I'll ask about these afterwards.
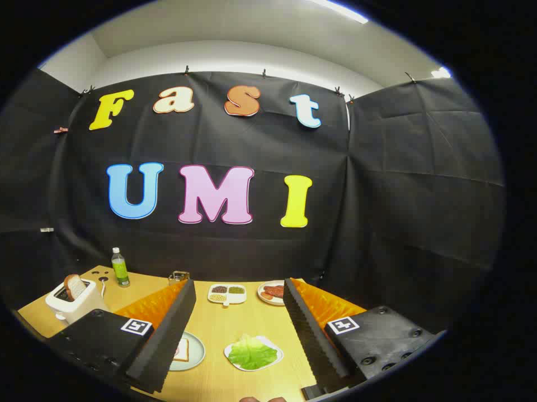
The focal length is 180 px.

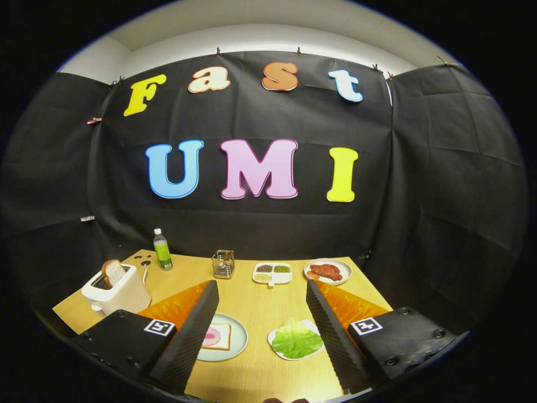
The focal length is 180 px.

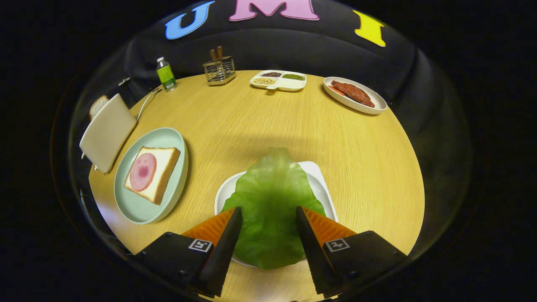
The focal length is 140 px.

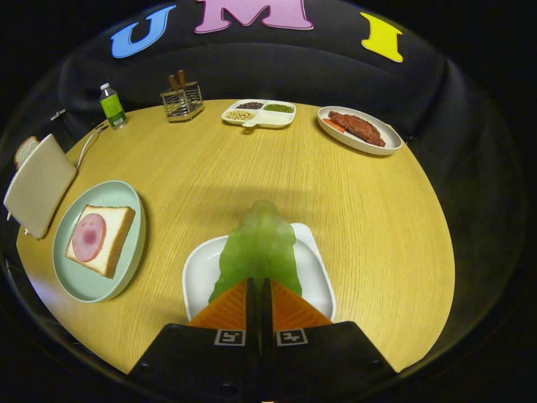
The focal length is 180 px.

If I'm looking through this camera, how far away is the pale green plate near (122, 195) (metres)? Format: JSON {"estimate_m": 0.204}
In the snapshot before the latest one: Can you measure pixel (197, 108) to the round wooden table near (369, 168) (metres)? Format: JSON {"estimate_m": 0.401}
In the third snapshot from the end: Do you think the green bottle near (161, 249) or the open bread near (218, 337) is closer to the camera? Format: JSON {"estimate": "open bread"}
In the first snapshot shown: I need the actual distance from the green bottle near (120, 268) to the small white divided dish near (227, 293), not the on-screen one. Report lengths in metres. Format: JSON {"estimate_m": 0.489}
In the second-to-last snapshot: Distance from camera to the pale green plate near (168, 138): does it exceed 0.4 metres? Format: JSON {"estimate": false}
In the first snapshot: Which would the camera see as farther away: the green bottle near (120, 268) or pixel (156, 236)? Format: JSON {"estimate": "pixel (156, 236)"}
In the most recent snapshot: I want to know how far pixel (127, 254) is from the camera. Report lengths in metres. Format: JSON {"estimate_m": 0.160}
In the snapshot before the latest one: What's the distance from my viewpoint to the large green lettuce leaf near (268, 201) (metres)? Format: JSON {"estimate_m": 0.147}
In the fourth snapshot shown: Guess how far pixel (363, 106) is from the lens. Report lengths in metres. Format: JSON {"estimate_m": 0.481}
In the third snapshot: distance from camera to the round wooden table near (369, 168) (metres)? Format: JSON {"estimate_m": 0.180}
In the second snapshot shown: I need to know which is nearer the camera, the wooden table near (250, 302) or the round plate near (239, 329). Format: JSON {"estimate": "round plate"}
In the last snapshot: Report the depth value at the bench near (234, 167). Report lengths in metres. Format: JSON {"estimate_m": 0.269}
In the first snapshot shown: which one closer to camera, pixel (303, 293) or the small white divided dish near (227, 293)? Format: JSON {"estimate": "pixel (303, 293)"}
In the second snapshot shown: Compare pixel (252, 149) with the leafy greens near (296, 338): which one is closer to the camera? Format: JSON {"estimate": "leafy greens near (296, 338)"}
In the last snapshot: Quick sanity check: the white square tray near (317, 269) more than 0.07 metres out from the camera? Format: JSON {"estimate": true}
